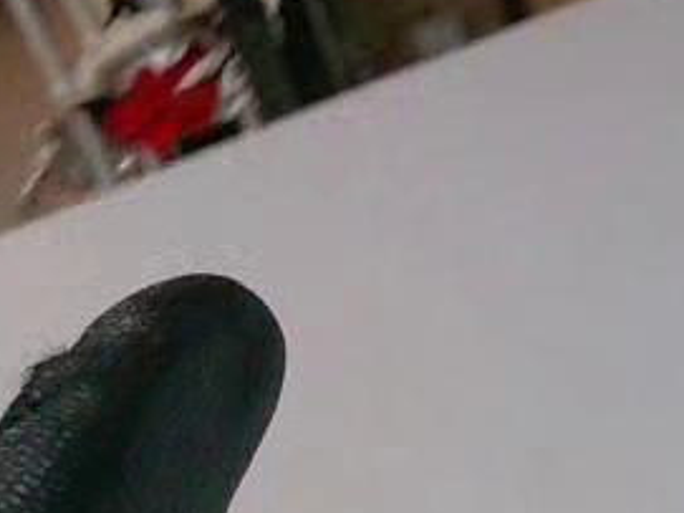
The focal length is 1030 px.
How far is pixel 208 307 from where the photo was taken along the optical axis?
0.094m

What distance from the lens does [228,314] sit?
0.094 metres

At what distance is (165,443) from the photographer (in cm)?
7.7

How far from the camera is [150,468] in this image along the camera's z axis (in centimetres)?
7.5

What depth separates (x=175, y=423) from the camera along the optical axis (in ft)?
0.263

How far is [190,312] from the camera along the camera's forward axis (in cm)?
9.2

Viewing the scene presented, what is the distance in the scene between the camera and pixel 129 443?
7.3 centimetres
